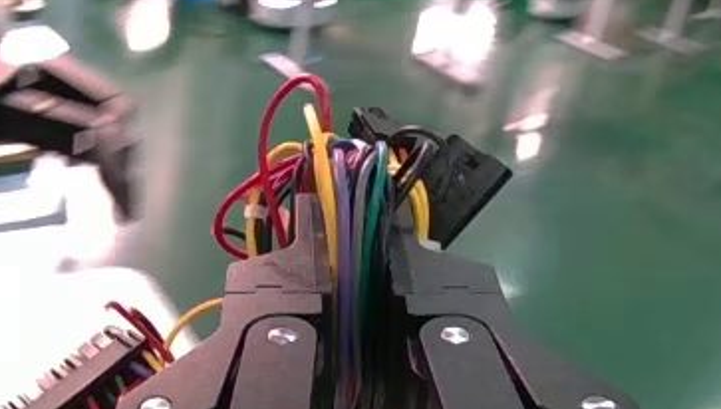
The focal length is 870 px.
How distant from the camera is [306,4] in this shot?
408.3 cm

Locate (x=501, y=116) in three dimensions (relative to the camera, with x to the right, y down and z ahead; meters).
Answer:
(0.648, -0.412, 4.118)

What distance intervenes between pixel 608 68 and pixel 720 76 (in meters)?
0.710

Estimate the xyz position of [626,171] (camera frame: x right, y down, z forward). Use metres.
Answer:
(1.113, -0.137, 3.749)

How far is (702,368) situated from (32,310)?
2044 millimetres

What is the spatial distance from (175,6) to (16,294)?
3.912 m

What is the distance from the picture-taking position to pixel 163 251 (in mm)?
2526

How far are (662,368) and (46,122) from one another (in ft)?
7.912

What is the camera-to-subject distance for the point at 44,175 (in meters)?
1.986

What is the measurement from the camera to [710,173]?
385.4 centimetres

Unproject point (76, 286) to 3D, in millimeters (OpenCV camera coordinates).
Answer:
(-386, 112, 1148)

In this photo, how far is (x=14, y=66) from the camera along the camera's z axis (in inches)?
14.87

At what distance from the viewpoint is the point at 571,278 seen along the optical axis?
2.890 meters

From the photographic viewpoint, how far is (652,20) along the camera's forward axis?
6292mm

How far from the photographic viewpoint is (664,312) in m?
2.777

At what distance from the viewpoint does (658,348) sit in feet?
8.556

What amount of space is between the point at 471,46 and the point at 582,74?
2.091 ft

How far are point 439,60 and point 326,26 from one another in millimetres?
695
